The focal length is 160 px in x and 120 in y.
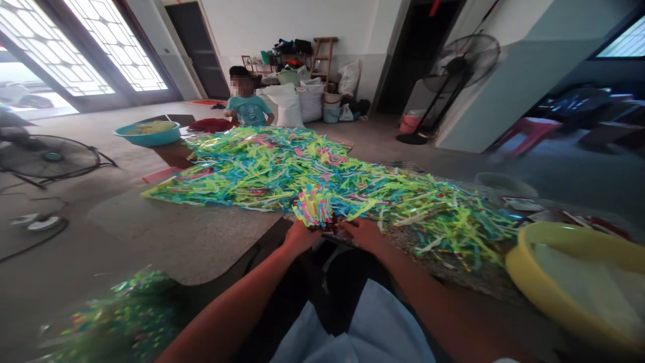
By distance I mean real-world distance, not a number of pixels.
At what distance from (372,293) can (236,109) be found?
1881 millimetres

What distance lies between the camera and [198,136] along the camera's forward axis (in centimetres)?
110.4

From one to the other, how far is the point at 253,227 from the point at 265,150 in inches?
19.73

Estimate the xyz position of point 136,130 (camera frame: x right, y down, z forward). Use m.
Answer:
(-1.090, -0.429, 0.972)

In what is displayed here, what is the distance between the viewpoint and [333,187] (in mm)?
658

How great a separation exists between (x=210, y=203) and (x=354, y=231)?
54.2 cm

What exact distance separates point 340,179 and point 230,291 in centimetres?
56.5

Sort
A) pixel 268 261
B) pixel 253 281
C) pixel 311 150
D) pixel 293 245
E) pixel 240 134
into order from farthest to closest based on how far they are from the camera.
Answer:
pixel 240 134
pixel 311 150
pixel 293 245
pixel 268 261
pixel 253 281

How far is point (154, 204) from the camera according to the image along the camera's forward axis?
1.996 feet

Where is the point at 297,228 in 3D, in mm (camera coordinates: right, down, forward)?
(-50, 170, 455)

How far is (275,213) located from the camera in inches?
22.72

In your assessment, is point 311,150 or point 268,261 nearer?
point 268,261

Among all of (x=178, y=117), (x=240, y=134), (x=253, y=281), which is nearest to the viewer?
(x=253, y=281)

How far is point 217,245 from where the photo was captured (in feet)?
1.541

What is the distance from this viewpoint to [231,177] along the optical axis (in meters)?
0.672

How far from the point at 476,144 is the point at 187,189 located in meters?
2.796

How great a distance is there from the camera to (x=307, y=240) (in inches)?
16.95

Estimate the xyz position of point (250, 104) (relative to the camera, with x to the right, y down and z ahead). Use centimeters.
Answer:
(-61.5, -99.4, 151.5)

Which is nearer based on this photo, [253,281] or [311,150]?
[253,281]

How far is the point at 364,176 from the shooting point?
0.736 meters

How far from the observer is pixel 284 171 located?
0.711m

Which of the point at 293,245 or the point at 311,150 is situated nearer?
the point at 293,245

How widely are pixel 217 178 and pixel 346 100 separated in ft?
10.641
